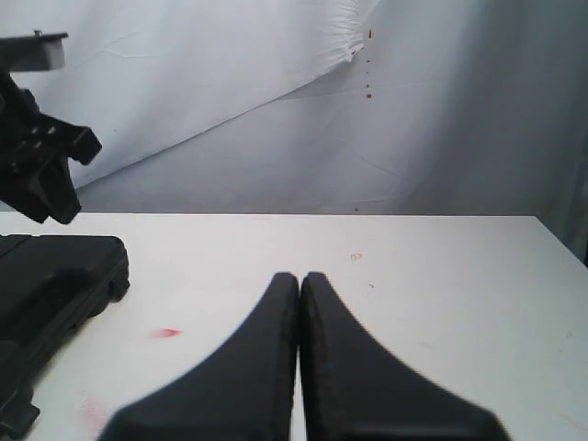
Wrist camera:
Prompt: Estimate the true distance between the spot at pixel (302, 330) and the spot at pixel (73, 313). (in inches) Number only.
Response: 15.7

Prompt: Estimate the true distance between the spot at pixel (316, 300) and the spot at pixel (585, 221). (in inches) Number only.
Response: 40.6

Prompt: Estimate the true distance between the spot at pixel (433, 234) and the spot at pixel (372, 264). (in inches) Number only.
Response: 5.0

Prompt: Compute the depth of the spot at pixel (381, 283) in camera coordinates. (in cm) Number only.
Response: 53.8

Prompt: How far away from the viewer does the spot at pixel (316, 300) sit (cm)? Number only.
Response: 9.8

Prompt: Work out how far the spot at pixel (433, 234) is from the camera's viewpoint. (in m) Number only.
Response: 0.654

